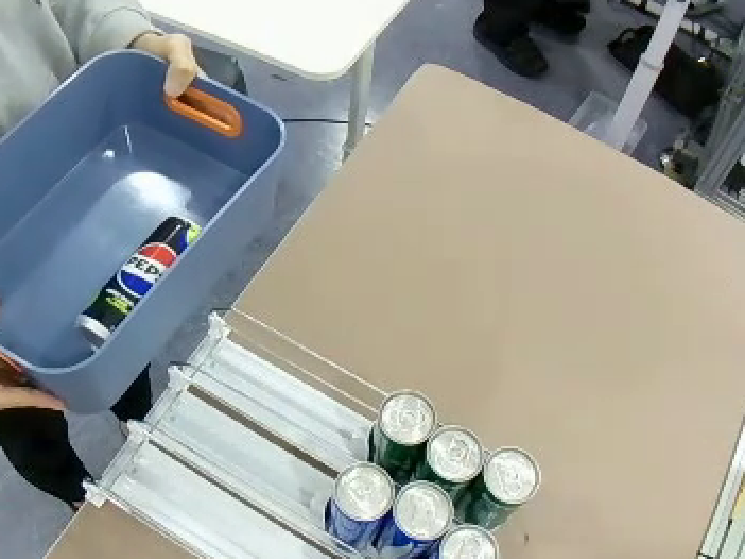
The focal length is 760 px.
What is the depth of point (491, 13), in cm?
221.1
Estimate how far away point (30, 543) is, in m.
1.631
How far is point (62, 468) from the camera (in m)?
1.304
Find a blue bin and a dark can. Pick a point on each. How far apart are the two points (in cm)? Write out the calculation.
Blue bin: pixel (113, 158), depth ≈ 67.2 cm
Dark can: pixel (406, 424), depth ≈ 66.2 cm
Gap across the image ≈ 35.7 cm
Depth gap = 67.2 - 66.2 = 1.0 cm
Straight-line distance = √(gap across the image² + depth gap²) = √(35.7² + 1.0²) = 35.7 cm
